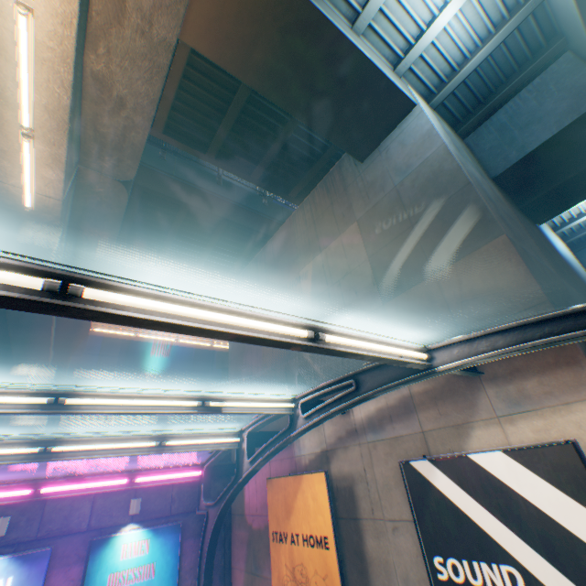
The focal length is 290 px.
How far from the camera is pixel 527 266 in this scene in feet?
17.7

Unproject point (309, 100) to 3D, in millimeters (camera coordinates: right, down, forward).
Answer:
(447, -5088, 7734)

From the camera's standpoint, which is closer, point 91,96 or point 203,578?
point 91,96

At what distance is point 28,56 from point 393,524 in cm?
1131

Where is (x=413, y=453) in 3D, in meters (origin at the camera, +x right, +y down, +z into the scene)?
(2.50, 3.33, 6.08)

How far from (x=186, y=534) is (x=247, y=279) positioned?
10281 millimetres

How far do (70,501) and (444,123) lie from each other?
1692 centimetres

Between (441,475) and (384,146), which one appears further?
(384,146)

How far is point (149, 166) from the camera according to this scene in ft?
38.5

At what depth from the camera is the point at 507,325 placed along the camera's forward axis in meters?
3.85

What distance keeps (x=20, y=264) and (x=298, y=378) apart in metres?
8.59

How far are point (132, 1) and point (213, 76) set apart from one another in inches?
137

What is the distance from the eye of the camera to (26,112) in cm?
584

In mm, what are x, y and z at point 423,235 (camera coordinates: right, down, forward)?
(3142, -1378, 7055)

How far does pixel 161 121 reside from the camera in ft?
30.0

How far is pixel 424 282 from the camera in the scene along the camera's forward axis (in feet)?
22.2

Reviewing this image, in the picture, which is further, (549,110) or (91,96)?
(549,110)

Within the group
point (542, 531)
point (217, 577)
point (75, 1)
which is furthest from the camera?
point (217, 577)

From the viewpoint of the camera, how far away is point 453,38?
26.8ft

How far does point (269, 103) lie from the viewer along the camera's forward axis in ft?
30.3

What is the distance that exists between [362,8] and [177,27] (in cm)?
495

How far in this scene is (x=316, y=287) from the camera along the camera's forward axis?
396 inches

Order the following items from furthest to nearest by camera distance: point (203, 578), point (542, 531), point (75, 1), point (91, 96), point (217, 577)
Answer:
point (217, 577) → point (203, 578) → point (91, 96) → point (75, 1) → point (542, 531)
